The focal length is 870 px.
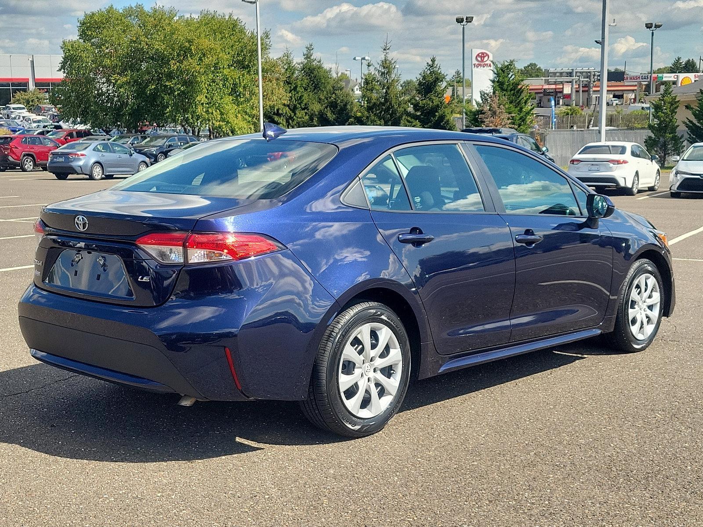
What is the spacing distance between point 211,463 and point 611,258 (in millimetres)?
3195

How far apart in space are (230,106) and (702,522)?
1824 inches

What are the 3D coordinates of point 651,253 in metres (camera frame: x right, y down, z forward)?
(2.21, -0.07, 6.39)

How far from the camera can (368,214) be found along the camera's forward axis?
4539 millimetres

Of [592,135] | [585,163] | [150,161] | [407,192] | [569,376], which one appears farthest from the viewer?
[592,135]

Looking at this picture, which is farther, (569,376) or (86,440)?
(569,376)

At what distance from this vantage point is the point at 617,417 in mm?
4820

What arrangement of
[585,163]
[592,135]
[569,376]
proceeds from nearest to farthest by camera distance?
[569,376]
[585,163]
[592,135]

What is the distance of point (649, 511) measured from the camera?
358 cm

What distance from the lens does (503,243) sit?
5.12 metres

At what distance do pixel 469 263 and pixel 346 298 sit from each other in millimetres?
951

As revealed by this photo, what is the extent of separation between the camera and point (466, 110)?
49469mm

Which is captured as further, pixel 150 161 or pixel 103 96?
pixel 103 96

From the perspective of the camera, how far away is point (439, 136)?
17.1 feet

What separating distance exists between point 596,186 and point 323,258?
21.7 m

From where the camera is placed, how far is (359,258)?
435 centimetres

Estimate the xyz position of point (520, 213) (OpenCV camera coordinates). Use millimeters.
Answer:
(1036, -307, 5348)

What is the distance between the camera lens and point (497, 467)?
407 cm

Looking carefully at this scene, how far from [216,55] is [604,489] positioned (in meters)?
45.8

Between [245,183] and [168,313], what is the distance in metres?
0.90

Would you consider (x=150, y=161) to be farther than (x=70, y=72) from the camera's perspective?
No

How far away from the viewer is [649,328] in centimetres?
640

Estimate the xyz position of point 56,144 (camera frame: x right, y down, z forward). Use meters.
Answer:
(-12.93, -5.20, 38.06)
